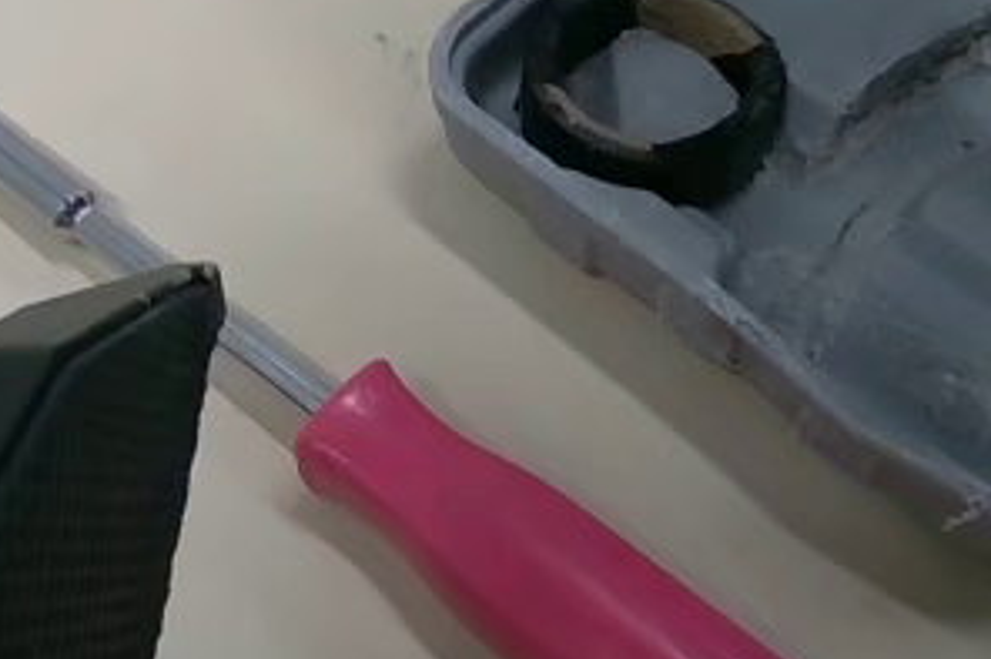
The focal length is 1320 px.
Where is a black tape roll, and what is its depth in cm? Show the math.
Pixel: (711, 165)
Edges: (526, 47), (779, 123)
Span in pixels = sqrt((779 - 526)^2 + (123 - 47)^2) = 264 px
Actual span: about 4.2 cm
Depth = focal length * actual span / span in pixels = 1320 * 4.2 / 264 = 21.0 cm
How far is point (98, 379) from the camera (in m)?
0.077
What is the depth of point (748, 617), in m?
0.181
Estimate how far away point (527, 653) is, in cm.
16.3
